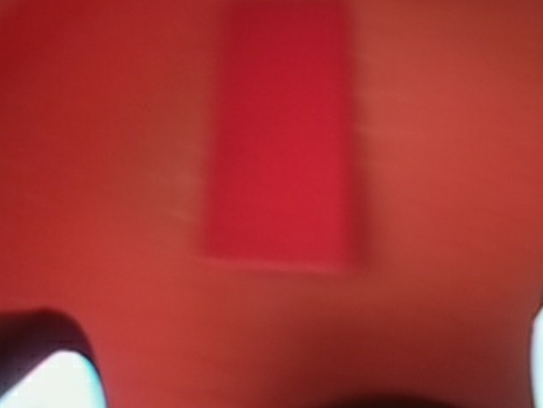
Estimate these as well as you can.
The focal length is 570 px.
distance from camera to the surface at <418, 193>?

approx. 0.133 m

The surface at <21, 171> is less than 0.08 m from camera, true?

nope

